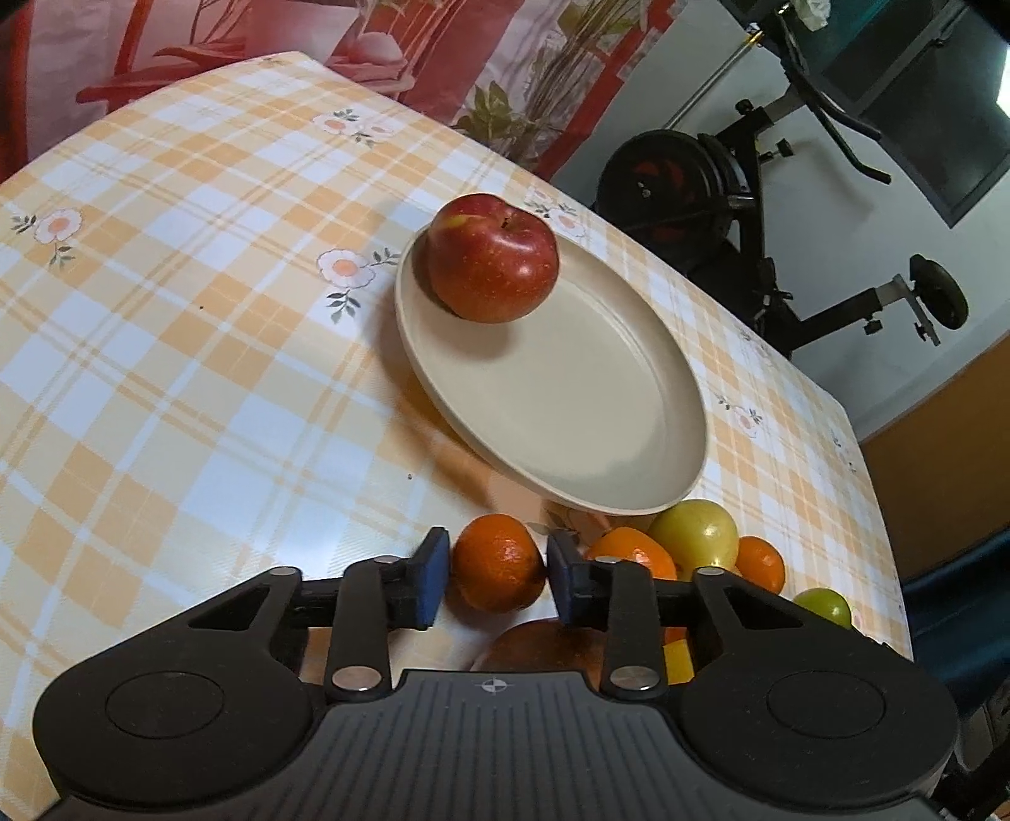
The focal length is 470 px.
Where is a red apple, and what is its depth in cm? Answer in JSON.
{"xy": [492, 254], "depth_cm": 19.6}
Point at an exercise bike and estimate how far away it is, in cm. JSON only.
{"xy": [675, 192], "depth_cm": 117.6}
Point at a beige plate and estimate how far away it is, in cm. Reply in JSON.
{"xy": [580, 397], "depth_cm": 25.3}
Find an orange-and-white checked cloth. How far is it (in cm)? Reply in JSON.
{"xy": [215, 408], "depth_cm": 15.6}
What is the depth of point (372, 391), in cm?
19.5
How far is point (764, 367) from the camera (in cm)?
44.8
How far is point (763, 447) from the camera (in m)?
0.350
